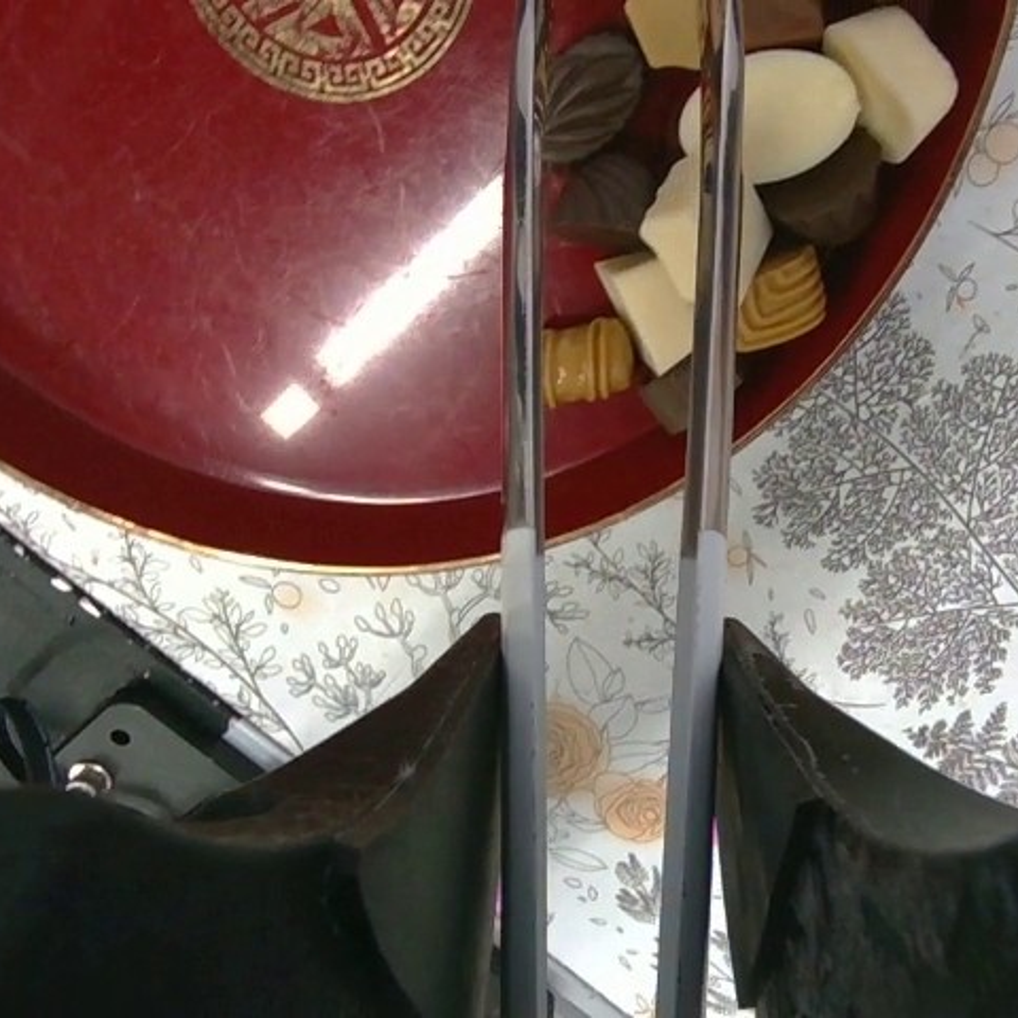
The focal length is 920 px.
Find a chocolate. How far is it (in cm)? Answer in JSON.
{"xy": [817, 202], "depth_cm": 20.8}
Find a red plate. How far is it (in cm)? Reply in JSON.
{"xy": [124, 213], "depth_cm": 22.8}
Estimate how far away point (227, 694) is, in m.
0.293
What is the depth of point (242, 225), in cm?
23.0
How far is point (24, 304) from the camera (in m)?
0.237
